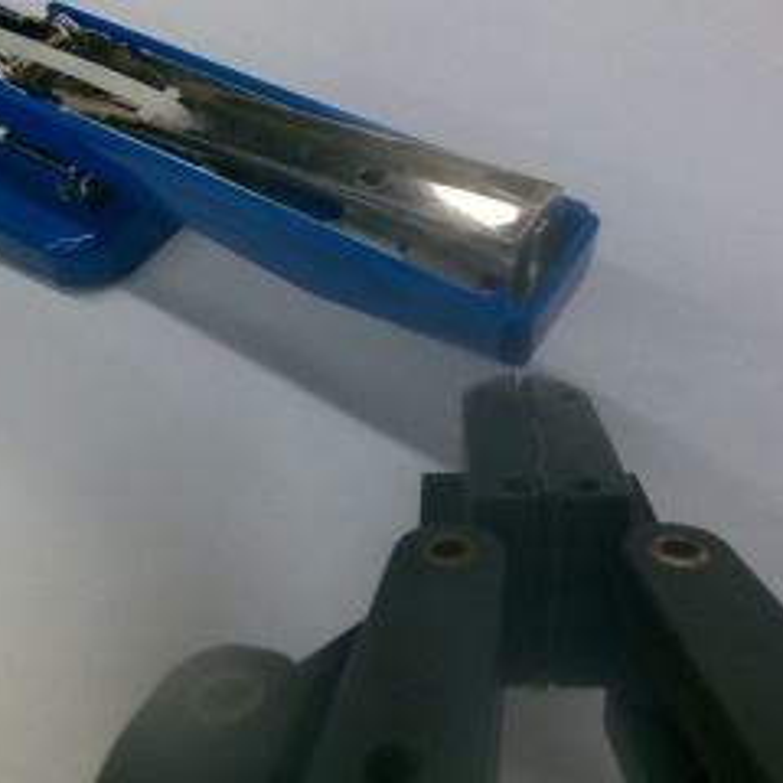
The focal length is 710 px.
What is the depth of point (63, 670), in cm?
10.0
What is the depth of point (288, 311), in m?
0.135
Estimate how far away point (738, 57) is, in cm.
18.4
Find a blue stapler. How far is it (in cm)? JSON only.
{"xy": [50, 135], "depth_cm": 12.2}
